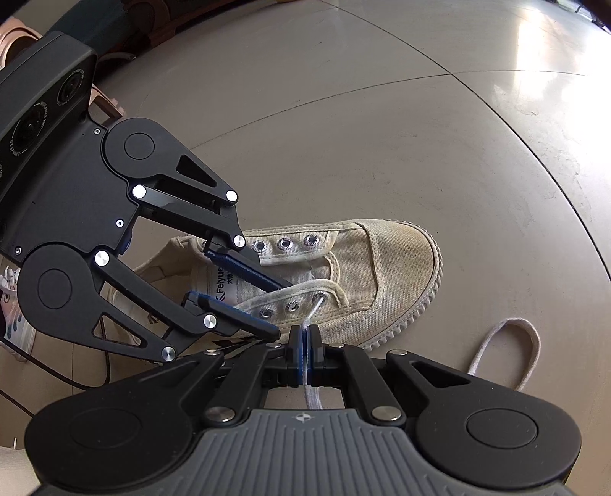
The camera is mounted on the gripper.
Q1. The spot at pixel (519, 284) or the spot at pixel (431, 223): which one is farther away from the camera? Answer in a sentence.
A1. The spot at pixel (431, 223) sits farther back.

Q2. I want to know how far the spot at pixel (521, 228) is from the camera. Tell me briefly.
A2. Approximately 23.2 centimeters.

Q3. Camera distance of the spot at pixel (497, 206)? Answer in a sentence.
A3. The depth is 24.9 centimeters.

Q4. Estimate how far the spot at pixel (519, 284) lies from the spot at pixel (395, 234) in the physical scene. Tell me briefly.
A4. Straight line: 14.5 centimeters.

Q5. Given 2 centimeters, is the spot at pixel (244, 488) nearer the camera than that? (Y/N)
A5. N

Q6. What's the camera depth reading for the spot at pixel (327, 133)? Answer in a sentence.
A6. I'd estimate 35.4 centimeters.

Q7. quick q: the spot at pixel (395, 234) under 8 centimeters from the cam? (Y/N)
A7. N

